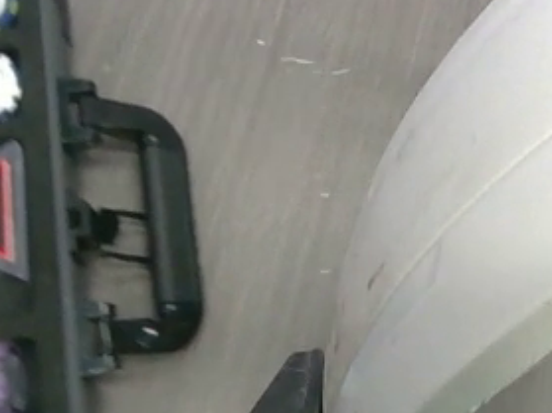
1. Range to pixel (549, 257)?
About 7.5 cm from the camera.
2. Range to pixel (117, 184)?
About 49.2 cm from the camera.
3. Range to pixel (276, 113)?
About 50.5 cm from the camera.
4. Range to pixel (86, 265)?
About 45.7 cm from the camera.
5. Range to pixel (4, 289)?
About 43.6 cm from the camera.
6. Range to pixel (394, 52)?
About 51.5 cm from the camera.
